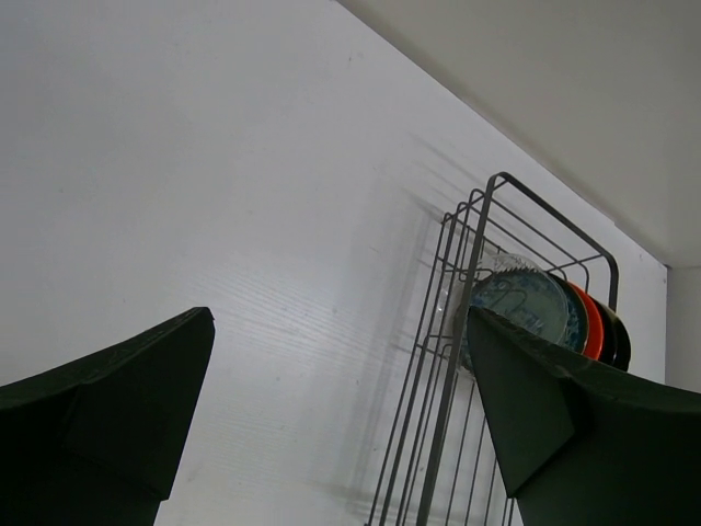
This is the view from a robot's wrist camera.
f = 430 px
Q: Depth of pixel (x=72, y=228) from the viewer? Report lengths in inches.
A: 13.2 in
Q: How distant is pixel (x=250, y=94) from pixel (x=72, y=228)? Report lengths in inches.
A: 8.3 in
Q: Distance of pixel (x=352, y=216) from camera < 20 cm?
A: no
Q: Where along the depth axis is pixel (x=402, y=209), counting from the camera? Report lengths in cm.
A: 51.9 cm
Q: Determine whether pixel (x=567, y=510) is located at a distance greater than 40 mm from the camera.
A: yes
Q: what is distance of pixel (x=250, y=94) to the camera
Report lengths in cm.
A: 43.4 cm
